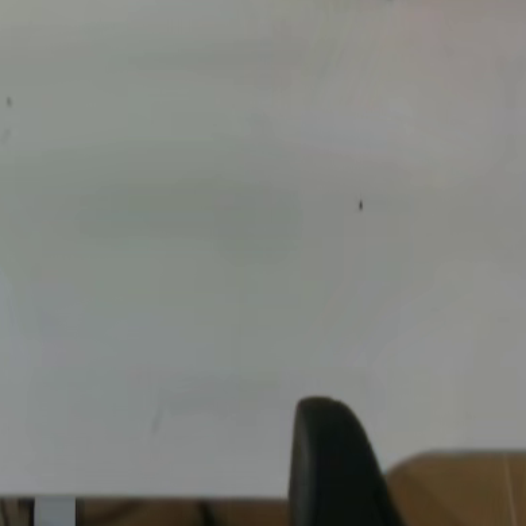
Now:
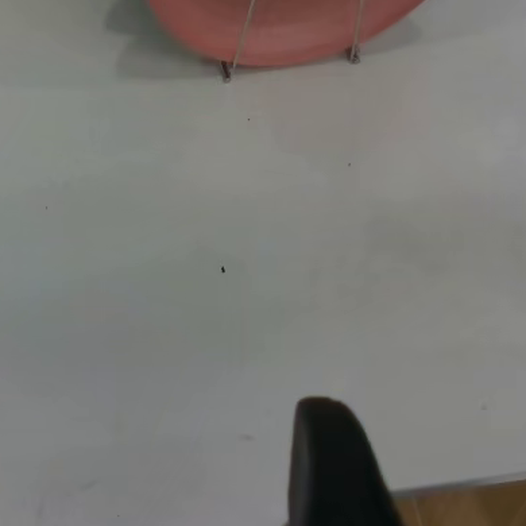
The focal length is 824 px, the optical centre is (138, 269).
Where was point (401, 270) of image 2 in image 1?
out of view
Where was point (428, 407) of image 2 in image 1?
out of view
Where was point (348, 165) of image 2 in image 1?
[514, 102]
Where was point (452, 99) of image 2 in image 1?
out of view
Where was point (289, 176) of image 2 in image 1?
[447, 108]
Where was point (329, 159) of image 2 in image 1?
[494, 94]
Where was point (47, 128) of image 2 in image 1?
[196, 34]
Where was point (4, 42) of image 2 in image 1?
out of view
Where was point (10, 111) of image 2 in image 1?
[159, 12]
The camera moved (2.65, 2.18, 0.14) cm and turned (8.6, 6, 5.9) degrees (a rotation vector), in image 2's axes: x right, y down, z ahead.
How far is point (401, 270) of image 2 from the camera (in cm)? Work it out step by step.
Match in image 1: out of view, so can't triangulate
Depth by eye ≈ 44.4 cm
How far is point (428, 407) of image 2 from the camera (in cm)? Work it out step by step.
Match in image 1: out of view, so can't triangulate
Depth by eye ≈ 41.1 cm
